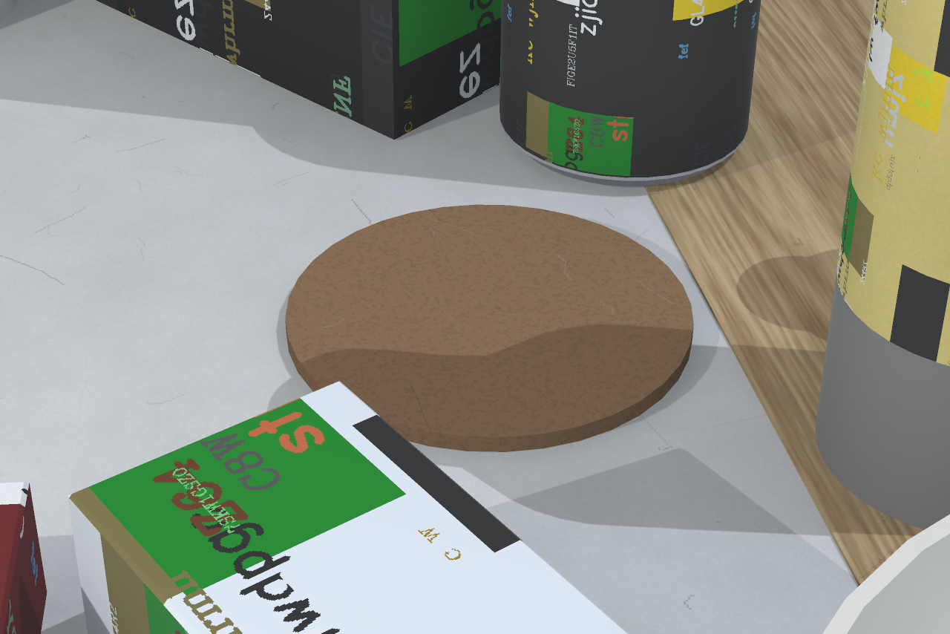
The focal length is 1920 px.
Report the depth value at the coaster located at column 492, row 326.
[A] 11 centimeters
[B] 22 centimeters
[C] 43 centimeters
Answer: C
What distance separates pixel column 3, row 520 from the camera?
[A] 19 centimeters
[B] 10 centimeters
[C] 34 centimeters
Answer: C
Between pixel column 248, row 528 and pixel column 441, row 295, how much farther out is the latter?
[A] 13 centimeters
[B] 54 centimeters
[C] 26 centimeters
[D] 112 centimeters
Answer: A
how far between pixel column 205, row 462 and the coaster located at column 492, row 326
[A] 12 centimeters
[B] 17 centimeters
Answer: A
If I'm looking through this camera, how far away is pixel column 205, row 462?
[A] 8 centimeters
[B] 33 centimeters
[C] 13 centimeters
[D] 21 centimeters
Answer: B
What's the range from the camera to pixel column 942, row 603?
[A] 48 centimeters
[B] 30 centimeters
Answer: B
